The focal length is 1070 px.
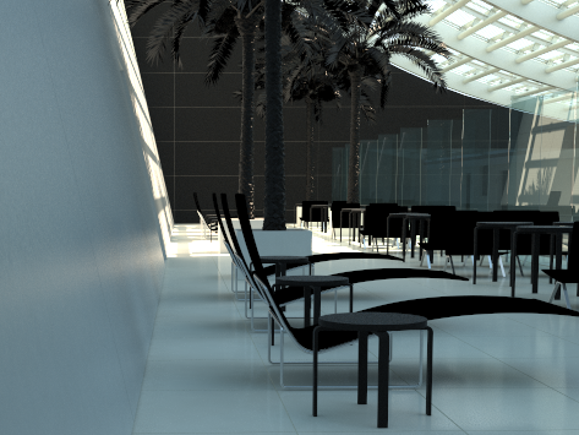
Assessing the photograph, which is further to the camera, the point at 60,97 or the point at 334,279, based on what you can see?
the point at 334,279

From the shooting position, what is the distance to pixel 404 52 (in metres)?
28.3

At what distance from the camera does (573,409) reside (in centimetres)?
578

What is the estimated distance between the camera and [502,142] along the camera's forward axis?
19.5 m

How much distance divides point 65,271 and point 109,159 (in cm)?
451

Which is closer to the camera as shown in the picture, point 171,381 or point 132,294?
point 171,381

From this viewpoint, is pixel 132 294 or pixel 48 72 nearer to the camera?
pixel 48 72

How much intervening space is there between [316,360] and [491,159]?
15.1m

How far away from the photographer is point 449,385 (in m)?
6.48

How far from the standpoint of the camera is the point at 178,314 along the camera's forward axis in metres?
10.2

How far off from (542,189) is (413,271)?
327 inches

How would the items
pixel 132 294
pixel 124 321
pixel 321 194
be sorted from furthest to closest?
1. pixel 321 194
2. pixel 132 294
3. pixel 124 321

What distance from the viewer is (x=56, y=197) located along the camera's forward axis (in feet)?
14.0

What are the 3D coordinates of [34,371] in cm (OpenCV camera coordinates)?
(-68, 41, 280)

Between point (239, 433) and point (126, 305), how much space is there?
1780 millimetres

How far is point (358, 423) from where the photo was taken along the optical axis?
5369 mm

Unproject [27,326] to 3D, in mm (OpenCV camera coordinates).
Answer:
(-716, 297, 2860)

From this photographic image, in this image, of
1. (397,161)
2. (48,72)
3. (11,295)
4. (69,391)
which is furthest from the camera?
(397,161)

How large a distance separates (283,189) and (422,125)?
25.9 m

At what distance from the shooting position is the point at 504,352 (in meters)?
7.86

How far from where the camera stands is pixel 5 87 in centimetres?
354

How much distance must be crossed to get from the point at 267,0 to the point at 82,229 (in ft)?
33.4

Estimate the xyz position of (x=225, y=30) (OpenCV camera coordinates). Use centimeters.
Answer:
(-125, -357, 2097)
